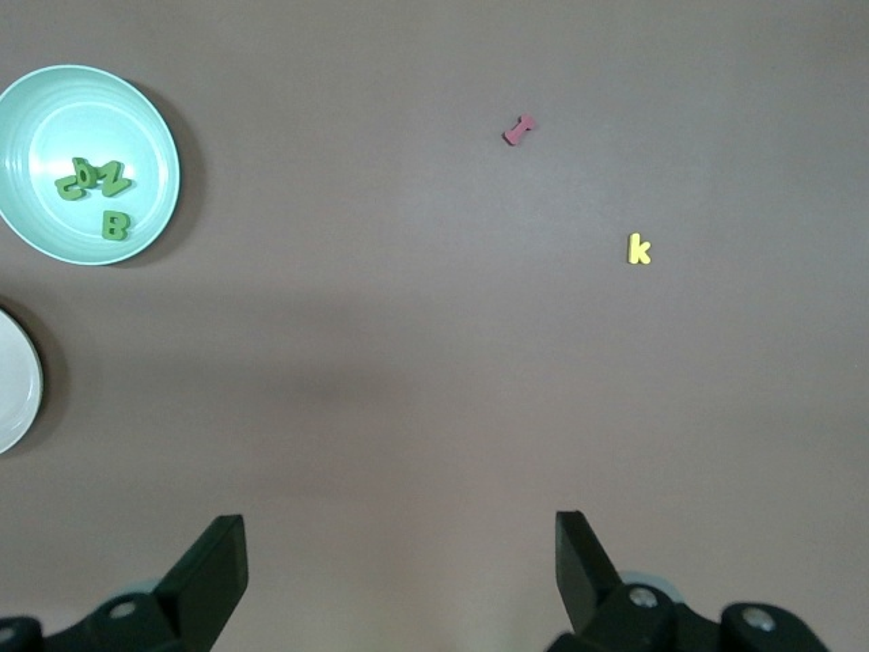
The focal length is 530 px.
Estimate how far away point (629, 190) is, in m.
0.57
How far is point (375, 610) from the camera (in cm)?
65.1
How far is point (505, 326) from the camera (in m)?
0.60
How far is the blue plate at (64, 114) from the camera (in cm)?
53.3
